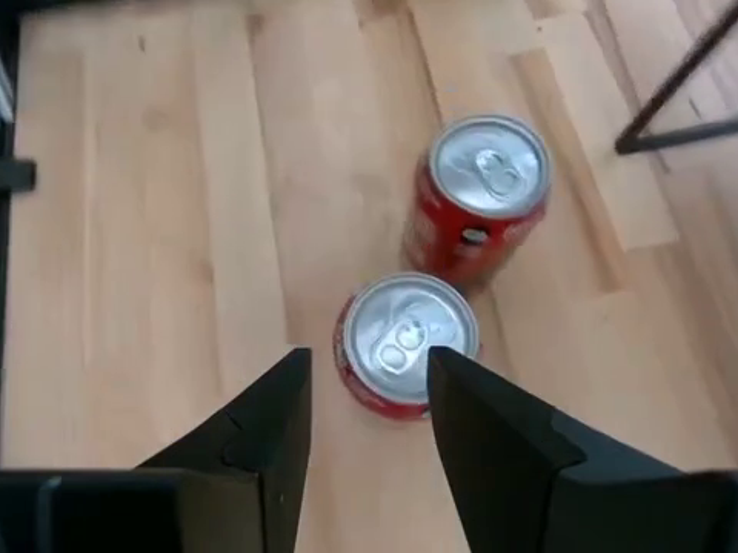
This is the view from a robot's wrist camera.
Query: Camera distance of the spot at (125, 151), in cm?
Result: ~37.5 cm
Query: What depth would a depth sensor at the camera report for the spot at (40, 410), in cm?
Result: ~31.0 cm
Query: i need the depth for the spot at (540, 470)
I need it in cm.
Result: ~6.4 cm
Query: Is it the spot at (672, 324) or the spot at (623, 79) that's closer to the camera?
Result: the spot at (672, 324)
Query: Tell me how far into the scene the spot at (400, 88) sits, measured from the camera. I need it in cm.
Result: ~39.5 cm
